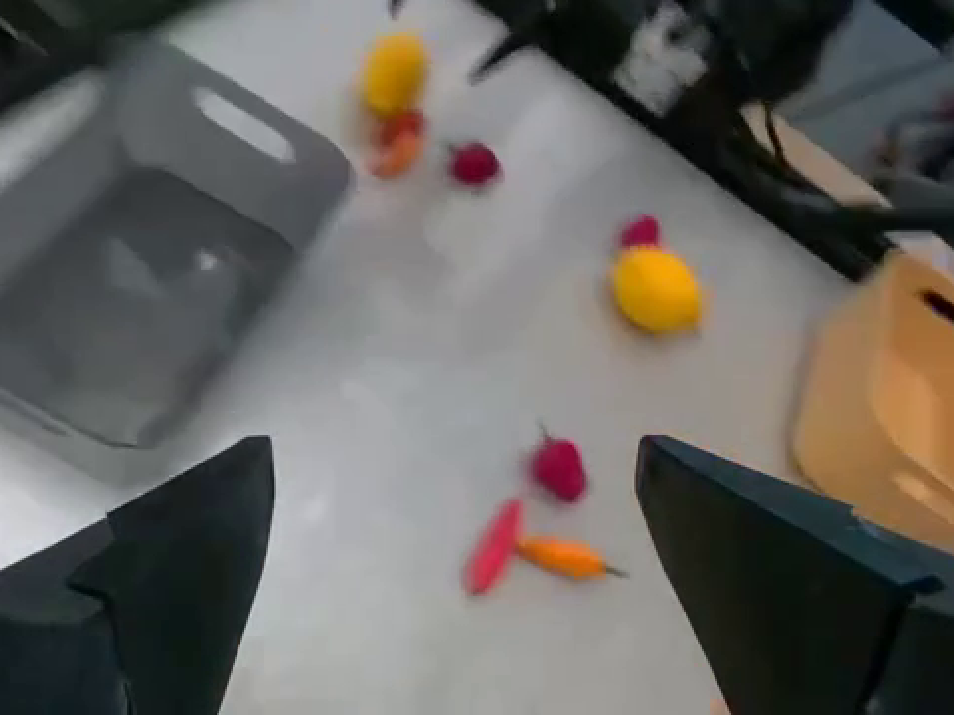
Q1. Would moving the gripper 10 centimetres in its pointing direction leave it still before the yellow lemon @ 654,281? Yes or no?
A1. Yes.

Q2. hmm, the yellow lemon @ 654,281... left of my hand or right?
A2. Right.

